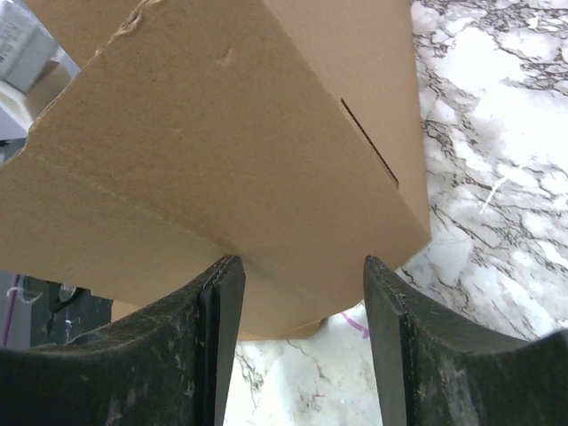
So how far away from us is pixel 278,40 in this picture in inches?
3.7

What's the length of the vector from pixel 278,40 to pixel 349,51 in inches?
2.8

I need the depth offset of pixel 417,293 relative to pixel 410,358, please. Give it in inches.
1.1

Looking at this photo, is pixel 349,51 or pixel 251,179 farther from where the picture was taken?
pixel 349,51

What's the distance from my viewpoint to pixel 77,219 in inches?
5.0

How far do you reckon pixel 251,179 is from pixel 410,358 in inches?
3.0

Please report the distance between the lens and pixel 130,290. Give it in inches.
6.7

